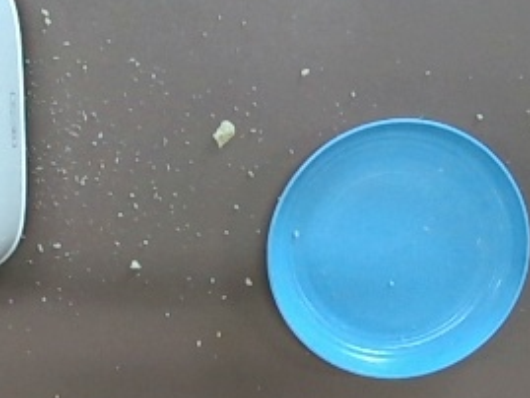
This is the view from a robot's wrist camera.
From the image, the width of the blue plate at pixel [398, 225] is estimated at 19.7 centimeters.
